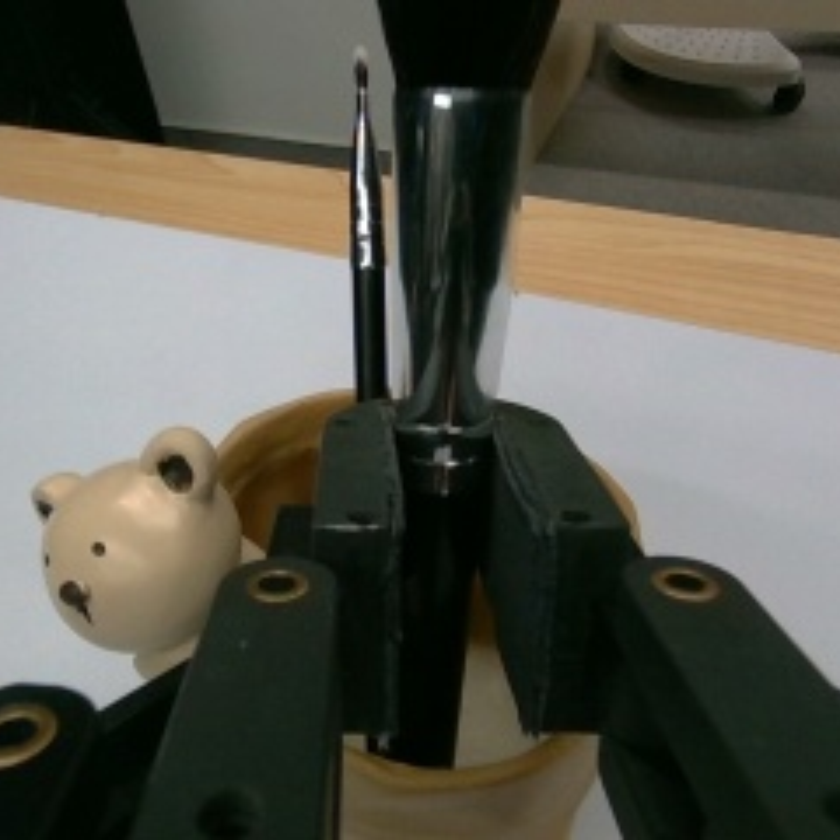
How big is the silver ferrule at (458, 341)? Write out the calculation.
Actual span: about 4.5 cm
Edge pixels: (456, 488), (462, 89)
Span in pixels = sqrt((462 - 456)^2 + (488 - 89)^2) = 399 px
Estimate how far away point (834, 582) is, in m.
0.187
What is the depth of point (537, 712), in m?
0.077
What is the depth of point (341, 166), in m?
1.523
